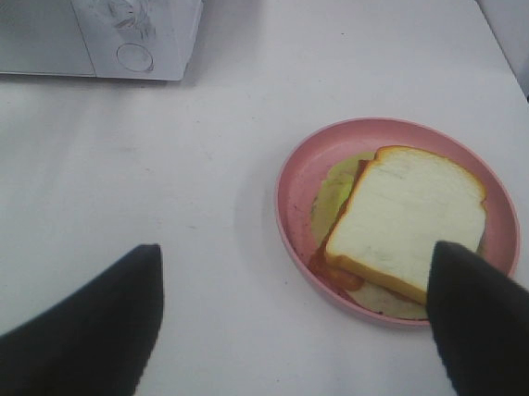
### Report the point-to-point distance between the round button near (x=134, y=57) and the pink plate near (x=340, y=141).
roughly 231 millimeters

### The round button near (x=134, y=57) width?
35 millimeters wide.

